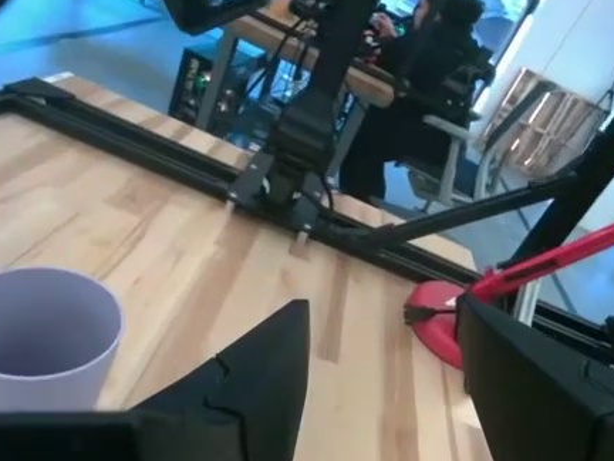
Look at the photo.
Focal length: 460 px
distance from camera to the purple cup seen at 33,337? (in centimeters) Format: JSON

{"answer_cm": 28.4}

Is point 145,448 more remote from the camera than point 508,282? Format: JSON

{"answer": false}

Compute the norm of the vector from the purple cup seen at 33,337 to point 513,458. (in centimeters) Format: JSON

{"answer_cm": 28.6}

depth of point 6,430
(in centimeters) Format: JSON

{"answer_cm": 3.6}

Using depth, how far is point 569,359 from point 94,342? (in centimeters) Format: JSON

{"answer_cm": 27.2}

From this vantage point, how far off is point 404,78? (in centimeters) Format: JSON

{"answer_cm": 175.9}

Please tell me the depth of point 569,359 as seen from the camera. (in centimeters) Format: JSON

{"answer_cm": 7.1}

